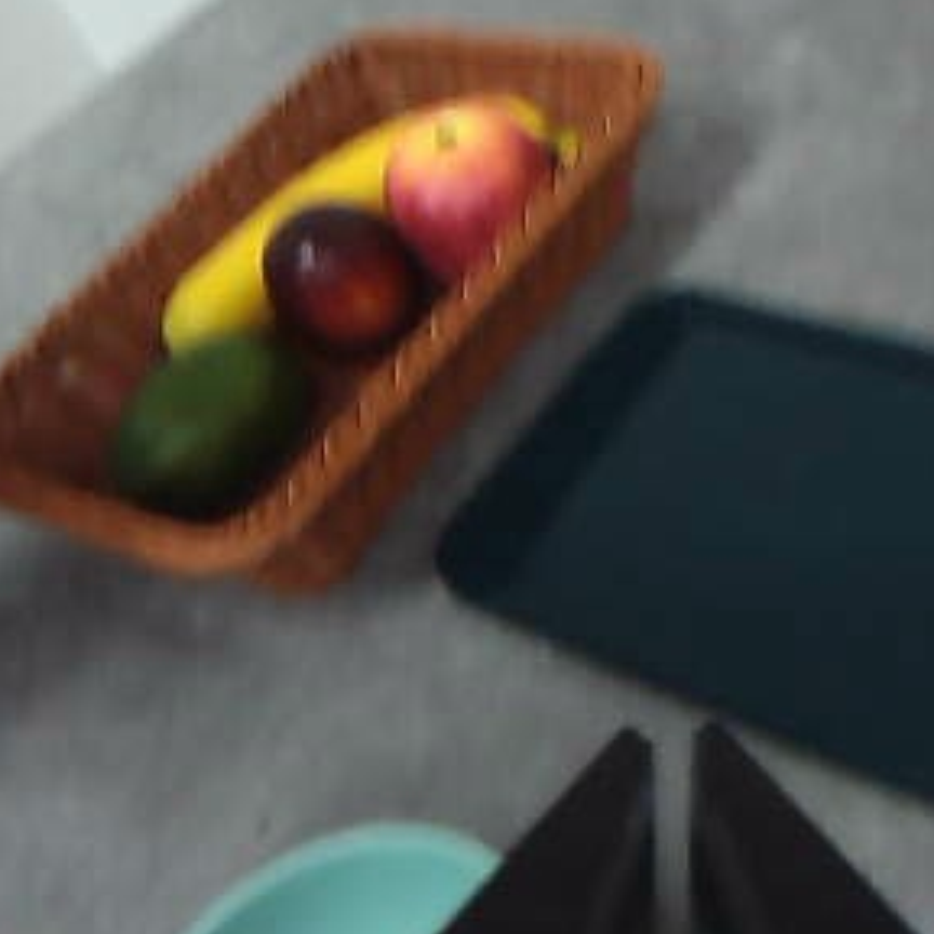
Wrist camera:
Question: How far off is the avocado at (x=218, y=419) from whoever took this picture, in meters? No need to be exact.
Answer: roughly 0.55 m

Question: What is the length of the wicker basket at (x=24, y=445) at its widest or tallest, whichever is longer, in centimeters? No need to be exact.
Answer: roughly 29 cm

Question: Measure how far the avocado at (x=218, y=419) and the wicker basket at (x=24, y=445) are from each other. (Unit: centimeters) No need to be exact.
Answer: roughly 10 cm

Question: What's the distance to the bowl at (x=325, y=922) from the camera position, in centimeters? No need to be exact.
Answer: roughly 39 cm

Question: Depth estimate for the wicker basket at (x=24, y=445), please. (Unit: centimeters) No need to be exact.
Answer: roughly 59 cm

